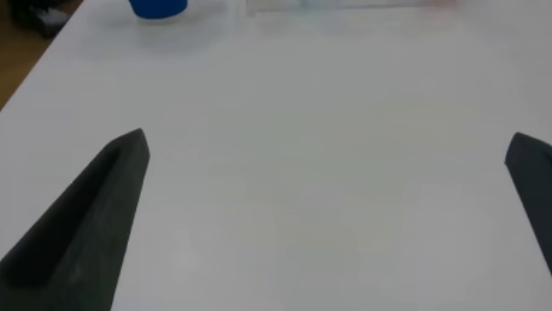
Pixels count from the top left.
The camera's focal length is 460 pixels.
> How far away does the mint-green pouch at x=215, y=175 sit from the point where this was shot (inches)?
The camera can't see the mint-green pouch from here.
